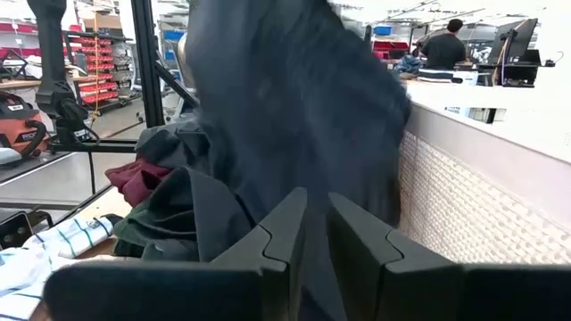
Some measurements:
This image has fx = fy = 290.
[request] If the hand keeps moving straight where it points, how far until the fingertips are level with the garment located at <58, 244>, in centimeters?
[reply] Approximately 19.1 centimeters.
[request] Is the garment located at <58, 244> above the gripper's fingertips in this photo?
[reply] No.
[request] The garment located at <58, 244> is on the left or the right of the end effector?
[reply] Left.
